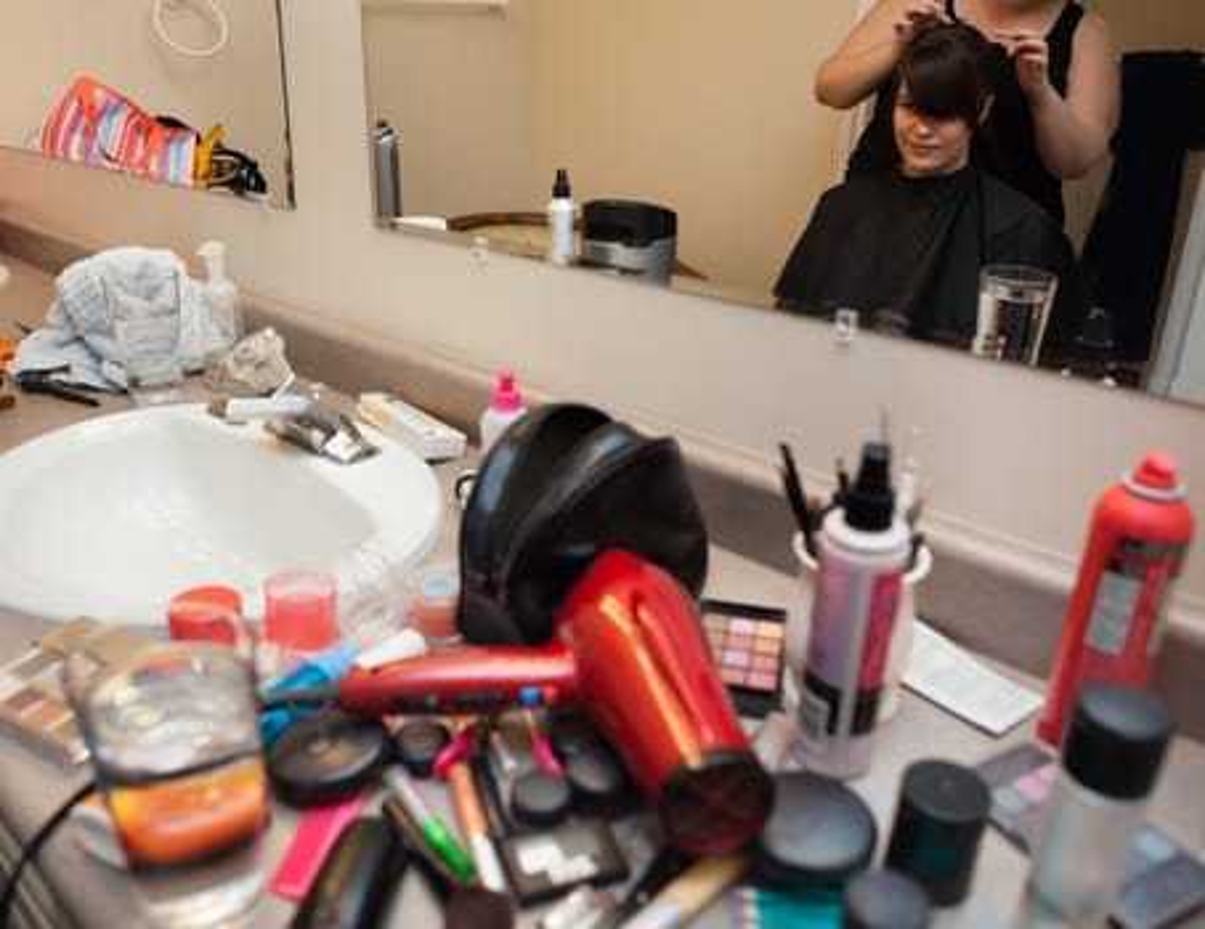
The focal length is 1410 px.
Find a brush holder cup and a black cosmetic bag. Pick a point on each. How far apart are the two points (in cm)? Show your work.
Brush holder cup: pixel (898, 630), depth: about 84.4 cm
Black cosmetic bag: pixel (569, 518), depth: about 86.7 cm
Offset across the image: about 20.9 cm
Depth offset = 86.7 - 84.4 = 2.3 cm
Distance = sqrt(offset across the image^2 + depth offset^2) = sqrt(20.9^2 + 2.3^2) = 21.0 cm
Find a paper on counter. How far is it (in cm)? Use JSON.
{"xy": [964, 683], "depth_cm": 92.2}
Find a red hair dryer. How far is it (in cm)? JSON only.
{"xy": [617, 688], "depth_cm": 78.2}
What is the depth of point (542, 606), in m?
0.89
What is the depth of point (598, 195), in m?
1.22
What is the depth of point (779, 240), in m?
1.08
